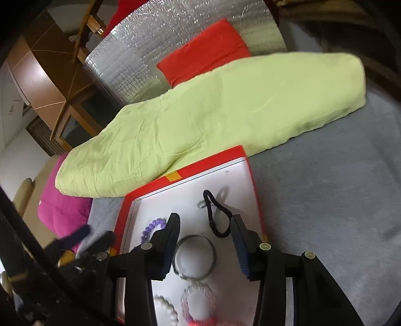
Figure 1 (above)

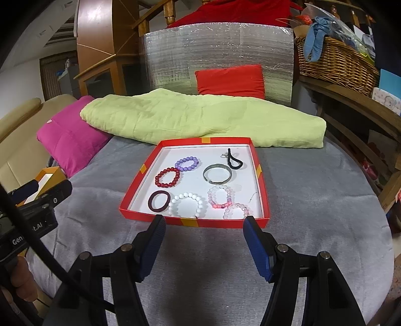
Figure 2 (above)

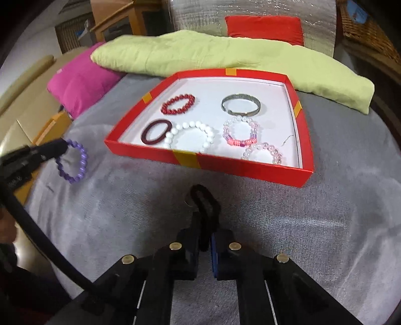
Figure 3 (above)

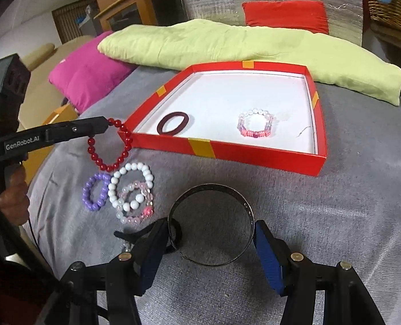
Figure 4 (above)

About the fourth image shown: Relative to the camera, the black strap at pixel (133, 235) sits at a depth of 15.0 centimeters.
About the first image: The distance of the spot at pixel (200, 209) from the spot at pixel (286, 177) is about 12.4 centimeters.
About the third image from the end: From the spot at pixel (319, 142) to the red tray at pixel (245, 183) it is 33.4 centimeters.
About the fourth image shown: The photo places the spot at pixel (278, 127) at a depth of 20.3 centimeters.
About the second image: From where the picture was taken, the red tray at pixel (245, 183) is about 31.4 centimeters away.
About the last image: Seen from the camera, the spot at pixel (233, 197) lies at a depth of 15.6 centimeters.
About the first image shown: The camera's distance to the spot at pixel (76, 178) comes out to 33.1 centimeters.
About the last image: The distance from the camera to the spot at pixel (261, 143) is 19.0 centimeters.
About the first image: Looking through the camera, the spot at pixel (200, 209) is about 21.2 centimeters away.
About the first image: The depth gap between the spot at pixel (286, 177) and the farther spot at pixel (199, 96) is 8.9 centimeters.
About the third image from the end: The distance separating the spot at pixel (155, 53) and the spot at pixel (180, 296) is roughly 117.8 centimeters.
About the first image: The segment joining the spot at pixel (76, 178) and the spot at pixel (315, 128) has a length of 56.5 centimeters.
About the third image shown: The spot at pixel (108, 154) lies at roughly 21.4 centimeters from the camera.
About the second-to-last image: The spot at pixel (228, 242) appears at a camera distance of 8.2 centimeters.
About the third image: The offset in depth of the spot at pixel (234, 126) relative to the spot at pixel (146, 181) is 2.6 centimeters.
